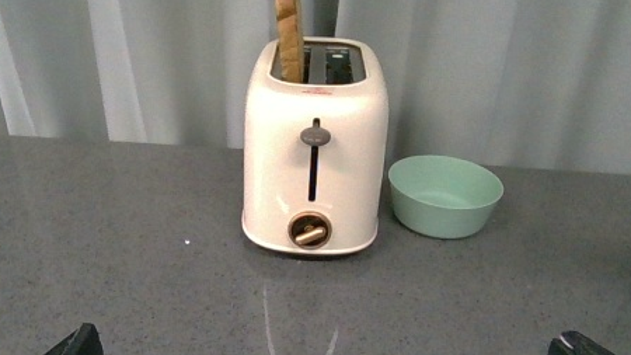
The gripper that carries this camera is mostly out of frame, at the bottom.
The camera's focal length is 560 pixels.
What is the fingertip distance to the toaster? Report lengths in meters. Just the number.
0.363
